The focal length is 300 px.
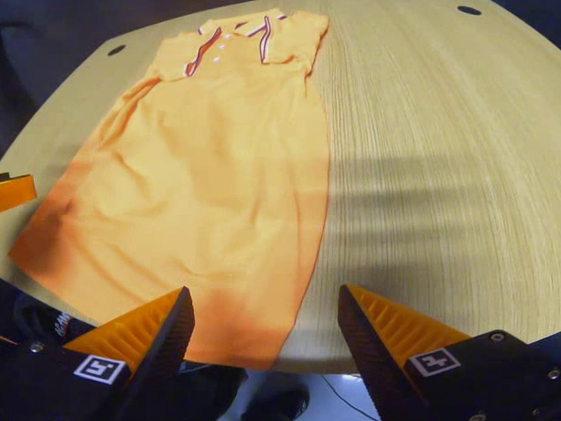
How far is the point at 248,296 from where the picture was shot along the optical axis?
196 millimetres

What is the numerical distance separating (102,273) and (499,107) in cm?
44.2

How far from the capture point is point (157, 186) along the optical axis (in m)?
0.256

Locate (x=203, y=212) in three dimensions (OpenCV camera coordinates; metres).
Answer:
(-0.063, 0.003, 0.235)

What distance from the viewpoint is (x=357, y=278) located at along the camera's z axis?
194 millimetres

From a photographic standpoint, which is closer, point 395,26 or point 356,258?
point 356,258

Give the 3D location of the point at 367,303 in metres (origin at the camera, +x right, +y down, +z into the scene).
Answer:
(0.041, 0.050, 0.128)

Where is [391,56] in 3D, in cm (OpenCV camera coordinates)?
(15.1, -22.0, 31.4)

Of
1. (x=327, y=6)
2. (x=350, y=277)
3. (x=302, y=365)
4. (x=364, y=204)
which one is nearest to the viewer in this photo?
(x=302, y=365)

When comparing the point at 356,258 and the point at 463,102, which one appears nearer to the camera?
the point at 356,258

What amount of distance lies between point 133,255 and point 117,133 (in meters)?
0.190

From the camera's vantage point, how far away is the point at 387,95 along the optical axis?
277mm

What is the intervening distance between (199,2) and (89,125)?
470 mm

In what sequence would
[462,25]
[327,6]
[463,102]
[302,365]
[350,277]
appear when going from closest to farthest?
[302,365] < [350,277] < [463,102] < [462,25] < [327,6]

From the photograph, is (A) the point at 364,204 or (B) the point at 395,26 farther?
(B) the point at 395,26

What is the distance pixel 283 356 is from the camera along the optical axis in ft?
0.574

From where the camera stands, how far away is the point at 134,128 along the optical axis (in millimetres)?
311

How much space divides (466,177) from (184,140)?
274 millimetres

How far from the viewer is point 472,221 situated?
0.194 metres

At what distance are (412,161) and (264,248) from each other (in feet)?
0.486

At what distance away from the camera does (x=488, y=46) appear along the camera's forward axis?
0.297 metres

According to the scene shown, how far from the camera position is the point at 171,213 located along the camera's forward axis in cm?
24.0

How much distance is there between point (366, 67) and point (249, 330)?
0.338 metres
